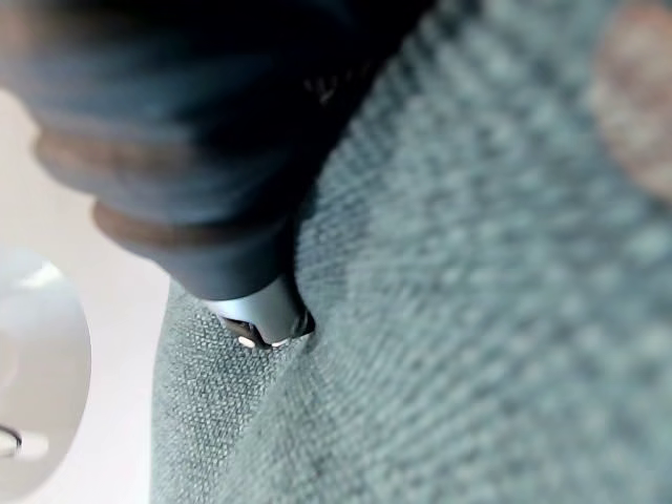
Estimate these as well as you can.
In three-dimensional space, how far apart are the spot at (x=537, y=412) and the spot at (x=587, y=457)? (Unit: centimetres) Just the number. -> 0.7
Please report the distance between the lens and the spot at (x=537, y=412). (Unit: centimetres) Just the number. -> 4.4
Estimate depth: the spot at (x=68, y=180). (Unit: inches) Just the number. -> 2.4
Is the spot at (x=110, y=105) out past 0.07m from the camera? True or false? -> false
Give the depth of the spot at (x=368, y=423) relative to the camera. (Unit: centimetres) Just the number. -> 6.7
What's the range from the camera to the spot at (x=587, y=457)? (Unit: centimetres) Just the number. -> 3.8
